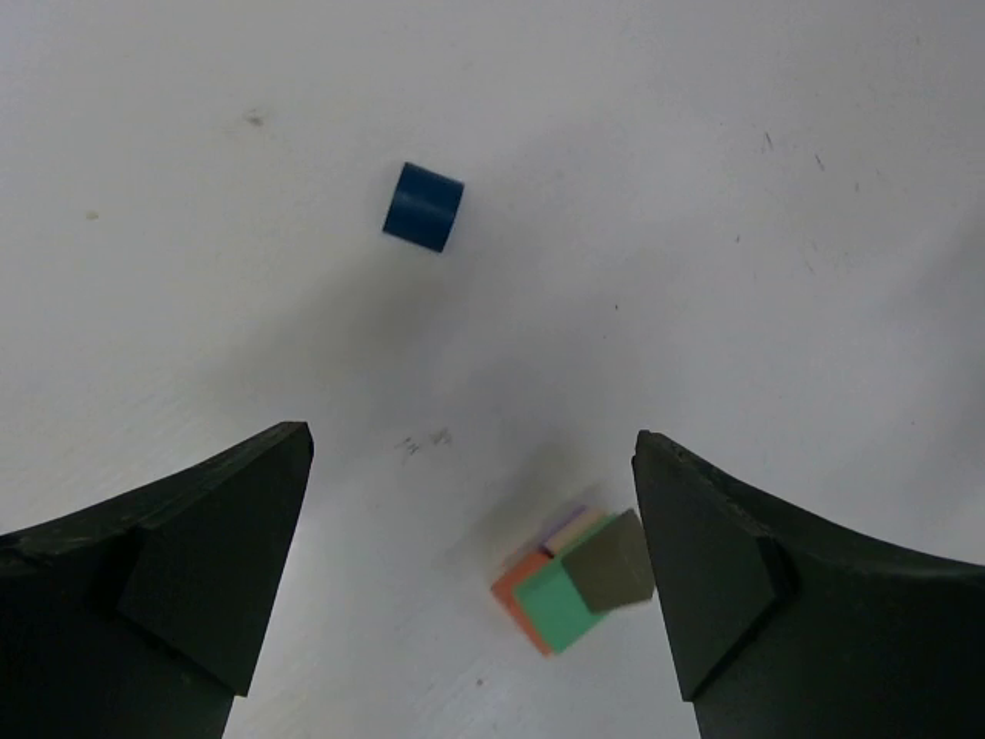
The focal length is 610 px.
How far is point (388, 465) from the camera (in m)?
0.279
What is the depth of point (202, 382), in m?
0.261
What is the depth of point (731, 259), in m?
0.336
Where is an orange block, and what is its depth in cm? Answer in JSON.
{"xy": [517, 578], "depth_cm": 27.6}
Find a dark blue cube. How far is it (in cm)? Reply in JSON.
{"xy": [425, 199], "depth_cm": 27.8}
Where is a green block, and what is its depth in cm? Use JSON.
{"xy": [548, 599], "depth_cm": 24.7}
